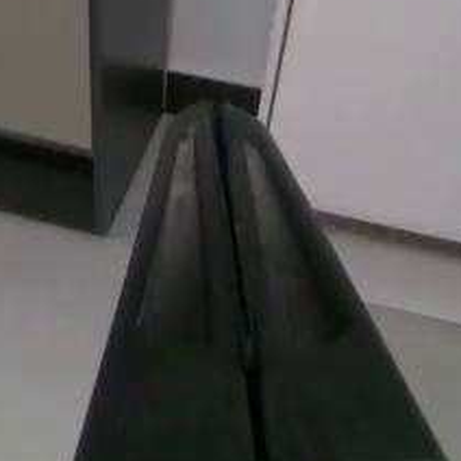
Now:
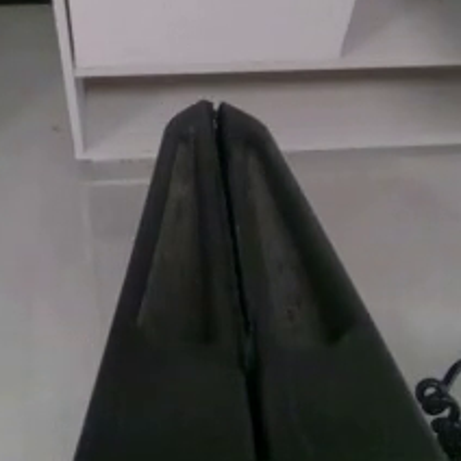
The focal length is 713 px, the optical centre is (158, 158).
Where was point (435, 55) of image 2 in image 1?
out of view
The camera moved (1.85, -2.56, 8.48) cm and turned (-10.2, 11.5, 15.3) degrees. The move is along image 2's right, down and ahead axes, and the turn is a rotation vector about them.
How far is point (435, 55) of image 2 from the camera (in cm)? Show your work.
In image 1: out of view, so can't triangulate
Estimated depth ≈ 67.7 cm
